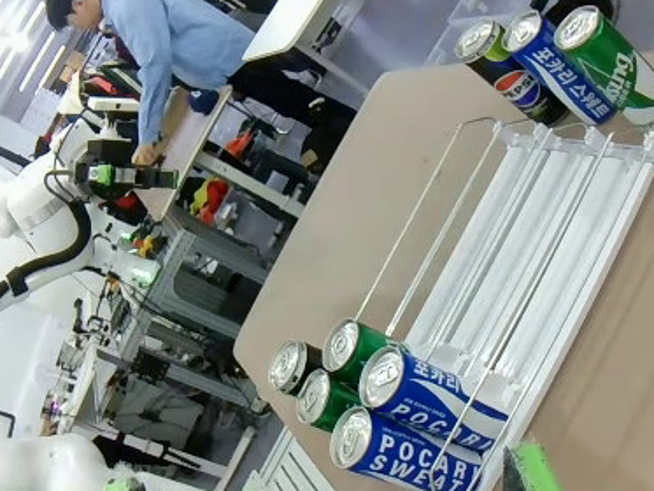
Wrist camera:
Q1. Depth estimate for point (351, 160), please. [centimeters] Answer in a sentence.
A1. It's 109.7 centimeters away.

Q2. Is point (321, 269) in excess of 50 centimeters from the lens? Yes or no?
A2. Yes

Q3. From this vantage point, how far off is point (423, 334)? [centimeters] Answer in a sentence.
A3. It's 69.5 centimeters away.

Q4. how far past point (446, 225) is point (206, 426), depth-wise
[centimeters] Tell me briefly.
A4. Roughly 262.5 centimeters farther from the camera.

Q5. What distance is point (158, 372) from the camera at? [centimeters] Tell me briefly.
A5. Roughly 285.5 centimeters from the viewpoint.

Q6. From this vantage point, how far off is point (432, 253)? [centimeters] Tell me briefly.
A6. 76.4 centimeters or so.

